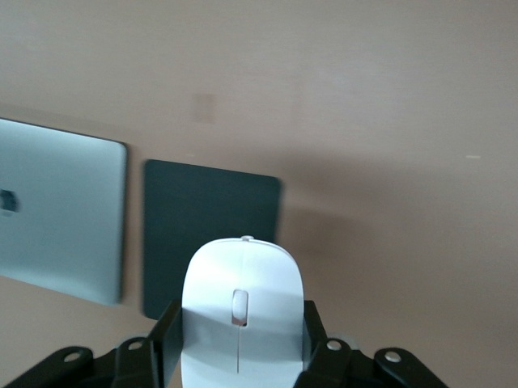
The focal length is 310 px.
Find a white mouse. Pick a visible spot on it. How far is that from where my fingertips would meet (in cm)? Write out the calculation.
Where the fingertips would meet: pixel (241, 316), depth ≈ 16.4 cm
White mouse: pixel (239, 304), depth ≈ 14.7 cm
Forward = object depth - fingertip depth = 14.7 - 16.4 = -1.7 cm
Right of the fingertips ≈ 0.0 cm
Down from the fingertips ≈ -1.2 cm
Distance = √(forward² + right² + down²) = √((-1.7)² + 0.0² + (-1.2)²) = 2.1 cm
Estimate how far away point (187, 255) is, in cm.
37.0
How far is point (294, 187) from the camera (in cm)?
32.9
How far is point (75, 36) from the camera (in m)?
0.336
